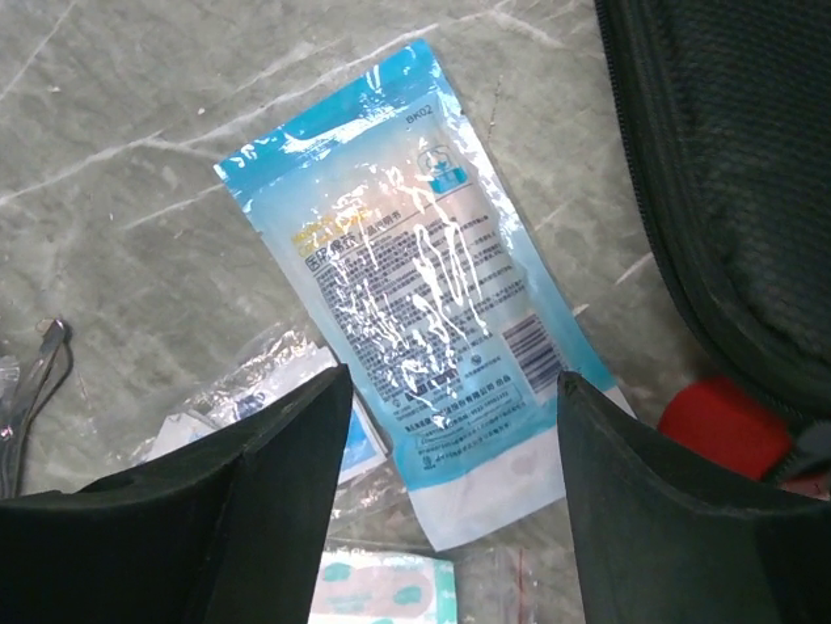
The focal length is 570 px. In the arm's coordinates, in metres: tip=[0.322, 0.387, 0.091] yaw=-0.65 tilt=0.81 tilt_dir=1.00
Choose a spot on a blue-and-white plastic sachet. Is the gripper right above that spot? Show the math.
Blue-and-white plastic sachet: at (430, 302)
Going straight down, the gripper lands at: (471, 353)
Gap right in the image ≈ -0.015 m
Gap up in the image ≈ 0.019 m
Image right, in the arm's axes = (cos(yaw), sin(yaw)) = (cos(-0.65), sin(-0.65)) = (0.796, -0.605)
Image up, in the arm's axes = (-sin(yaw), cos(yaw)) = (0.605, 0.796)
Move = gap right × image right + gap up × image up = -0.015 × (0.796, -0.605) + 0.019 × (0.605, 0.796) = (0.000, 0.024) m
Target = tip + move = (0.322, 0.387) + (0.000, 0.024) = (0.322, 0.411) m
Length of the move = √(0.000² + 0.024²) = 0.024 m
Lined up (within 0.02 m)? 0.024 ≥ 0.02, so no
